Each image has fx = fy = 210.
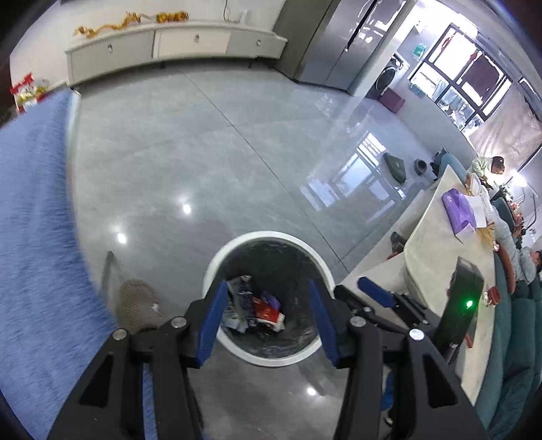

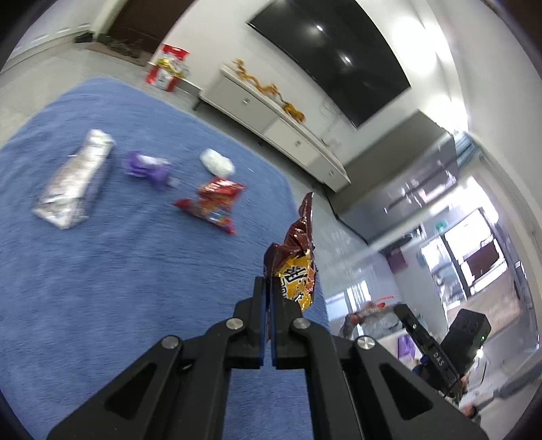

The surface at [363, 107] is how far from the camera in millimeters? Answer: 1696 mm.
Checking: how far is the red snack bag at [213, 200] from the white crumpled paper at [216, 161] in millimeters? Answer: 109 mm.
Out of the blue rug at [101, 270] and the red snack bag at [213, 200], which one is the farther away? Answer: The red snack bag.
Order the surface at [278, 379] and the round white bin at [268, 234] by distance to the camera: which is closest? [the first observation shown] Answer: The round white bin at [268, 234].
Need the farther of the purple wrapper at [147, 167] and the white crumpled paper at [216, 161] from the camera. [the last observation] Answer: The white crumpled paper.
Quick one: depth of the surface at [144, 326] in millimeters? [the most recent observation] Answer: 156 mm.
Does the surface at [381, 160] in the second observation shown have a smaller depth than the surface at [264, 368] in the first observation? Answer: No.
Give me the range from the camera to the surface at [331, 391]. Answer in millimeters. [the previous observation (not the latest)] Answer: 491 mm.
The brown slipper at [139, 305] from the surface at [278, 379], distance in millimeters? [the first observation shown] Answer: 426 mm.
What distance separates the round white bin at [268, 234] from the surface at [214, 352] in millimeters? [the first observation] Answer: 355 mm.
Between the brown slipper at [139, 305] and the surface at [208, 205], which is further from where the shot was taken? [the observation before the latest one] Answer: The surface at [208, 205].
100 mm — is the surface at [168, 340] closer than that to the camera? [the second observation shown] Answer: Yes.
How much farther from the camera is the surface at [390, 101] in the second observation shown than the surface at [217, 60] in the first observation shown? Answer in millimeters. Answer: 244 mm.
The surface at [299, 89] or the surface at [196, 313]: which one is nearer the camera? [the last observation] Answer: The surface at [196, 313].
